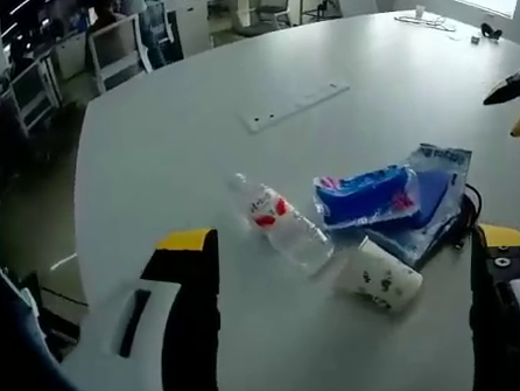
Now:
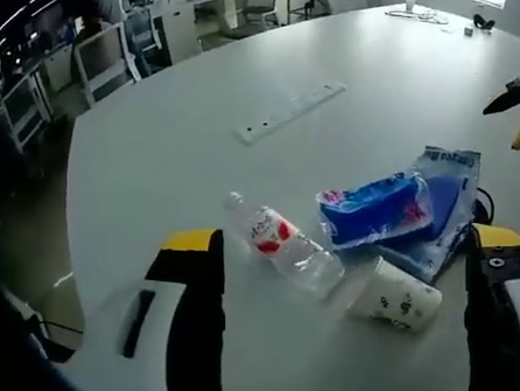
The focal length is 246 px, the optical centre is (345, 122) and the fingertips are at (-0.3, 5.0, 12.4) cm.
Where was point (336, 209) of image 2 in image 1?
[331, 193]
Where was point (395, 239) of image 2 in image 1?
[383, 224]
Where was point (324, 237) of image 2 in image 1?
[317, 217]
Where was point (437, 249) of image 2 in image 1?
[423, 236]
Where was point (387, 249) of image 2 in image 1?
[375, 232]
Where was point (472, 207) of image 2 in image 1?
[460, 201]
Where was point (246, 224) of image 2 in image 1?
[247, 201]
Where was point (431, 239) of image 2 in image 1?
[418, 227]
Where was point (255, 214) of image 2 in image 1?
[256, 190]
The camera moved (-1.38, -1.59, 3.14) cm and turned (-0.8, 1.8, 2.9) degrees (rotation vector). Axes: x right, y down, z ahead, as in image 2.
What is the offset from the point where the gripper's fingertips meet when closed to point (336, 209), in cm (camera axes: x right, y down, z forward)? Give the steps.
Same point in image 1: (331, 193)
Lens distortion: too large to triangulate
Depth ~ 28.4 cm
Right of the camera ~ -1.0 cm
Down from the camera ~ 10.5 cm
From the fingertips = (right, down, depth) - fingertips = (-1.0, 10.5, 28.4) - (-0.3, 5.0, 12.4) = (-0.7, 5.5, 16.0) cm
Between the fingers? no
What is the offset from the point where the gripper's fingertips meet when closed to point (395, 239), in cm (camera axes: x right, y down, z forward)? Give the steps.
Same point in image 1: (383, 224)
Lens distortion: too large to triangulate
Depth ~ 26.6 cm
Right of the camera ~ 6.1 cm
Down from the camera ~ 13.9 cm
From the fingertips = (right, down, depth) - fingertips = (6.1, 13.9, 26.6) - (-0.3, 5.0, 12.4) = (6.4, 8.9, 14.2) cm
Between the fingers? no
